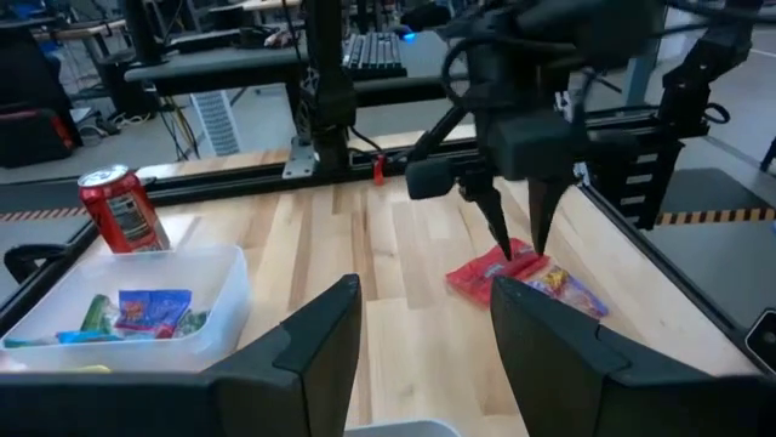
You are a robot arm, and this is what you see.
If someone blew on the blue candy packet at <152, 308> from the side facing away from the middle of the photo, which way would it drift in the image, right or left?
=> right
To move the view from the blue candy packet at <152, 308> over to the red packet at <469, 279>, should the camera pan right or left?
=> right
